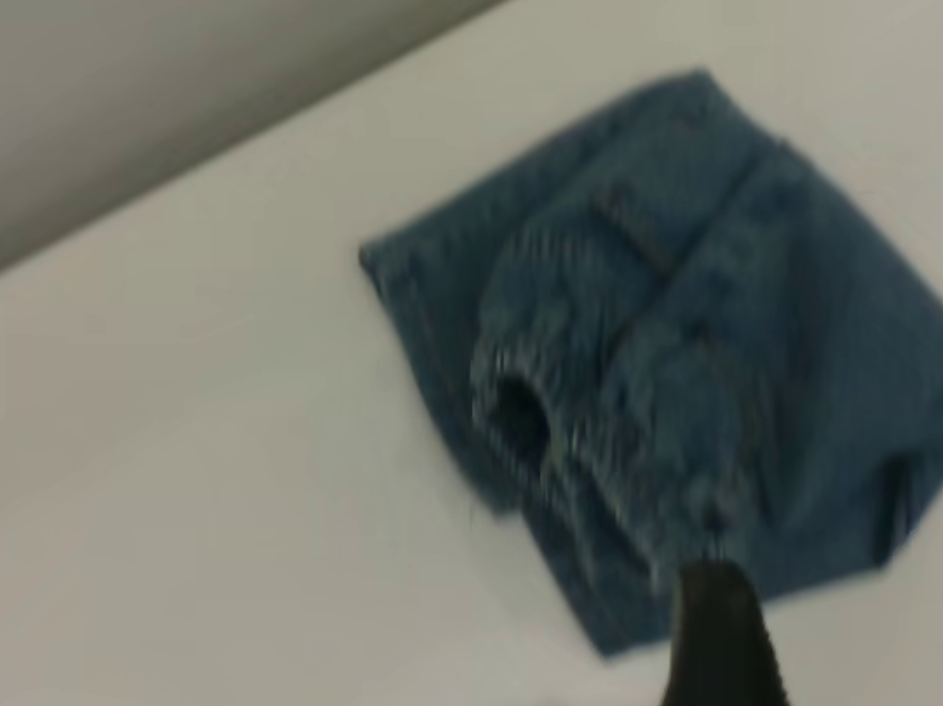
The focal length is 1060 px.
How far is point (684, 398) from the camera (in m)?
0.571
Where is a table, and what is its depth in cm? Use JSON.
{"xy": [182, 546], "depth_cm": 59.1}
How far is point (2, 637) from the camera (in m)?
0.576
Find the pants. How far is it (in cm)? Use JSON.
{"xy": [687, 337], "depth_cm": 59.0}
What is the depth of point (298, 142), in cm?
66.5
